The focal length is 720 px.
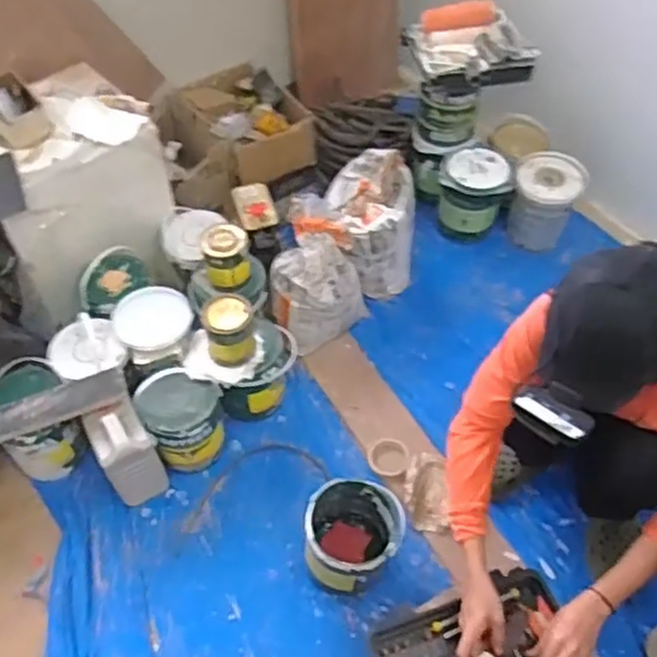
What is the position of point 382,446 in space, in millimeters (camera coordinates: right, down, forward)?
(125, 272, 1668)

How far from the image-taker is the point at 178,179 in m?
1.85

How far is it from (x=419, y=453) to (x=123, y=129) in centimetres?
98.5

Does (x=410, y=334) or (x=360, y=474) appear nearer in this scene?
(x=360, y=474)

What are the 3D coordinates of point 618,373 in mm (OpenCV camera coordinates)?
(375, 58, 946)

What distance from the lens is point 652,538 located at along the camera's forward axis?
121.1cm

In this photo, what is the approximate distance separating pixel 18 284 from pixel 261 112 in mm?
810

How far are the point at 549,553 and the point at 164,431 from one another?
33.53 inches

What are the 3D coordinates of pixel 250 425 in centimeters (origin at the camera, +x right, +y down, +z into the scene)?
(-18.4, 22.9, 168.7)

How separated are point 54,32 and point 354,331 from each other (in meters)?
1.03

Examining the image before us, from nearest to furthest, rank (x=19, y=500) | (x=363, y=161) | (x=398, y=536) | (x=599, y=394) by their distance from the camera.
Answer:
(x=599, y=394), (x=398, y=536), (x=19, y=500), (x=363, y=161)

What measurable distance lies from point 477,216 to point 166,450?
1040 millimetres

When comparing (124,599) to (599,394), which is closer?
(599,394)

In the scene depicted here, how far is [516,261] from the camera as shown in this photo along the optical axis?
2.04 metres

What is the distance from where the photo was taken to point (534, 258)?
2058 mm

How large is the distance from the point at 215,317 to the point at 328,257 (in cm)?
33.0

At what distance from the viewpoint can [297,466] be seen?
5.440 feet

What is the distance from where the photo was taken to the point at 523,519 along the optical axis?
1.57m

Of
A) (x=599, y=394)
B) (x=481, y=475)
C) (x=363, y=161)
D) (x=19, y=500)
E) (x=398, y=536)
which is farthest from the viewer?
(x=363, y=161)

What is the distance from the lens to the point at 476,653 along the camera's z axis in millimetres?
1146

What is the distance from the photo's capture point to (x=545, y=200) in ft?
6.18

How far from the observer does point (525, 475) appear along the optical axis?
1.58 metres

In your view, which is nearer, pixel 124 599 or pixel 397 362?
pixel 124 599
